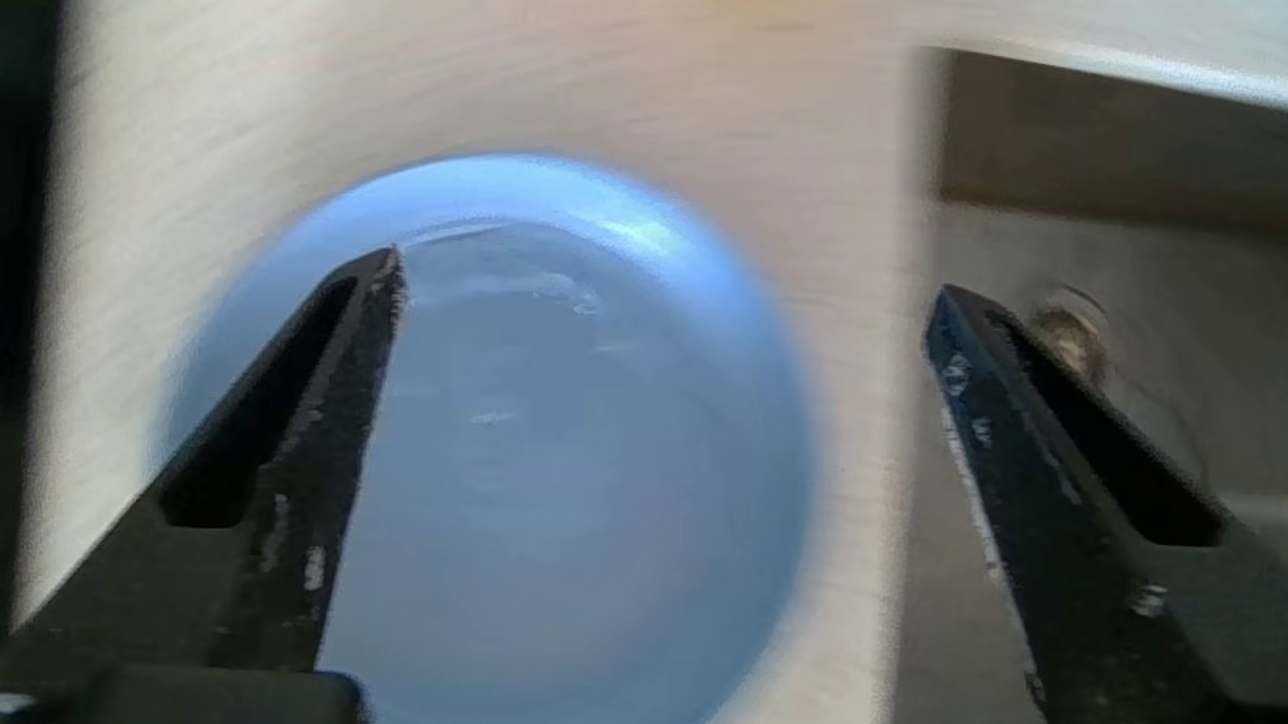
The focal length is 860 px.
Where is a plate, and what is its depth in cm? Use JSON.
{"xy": [559, 472], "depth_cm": 28.6}
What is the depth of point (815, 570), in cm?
31.0
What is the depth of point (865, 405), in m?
0.319
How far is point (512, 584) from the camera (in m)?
0.281
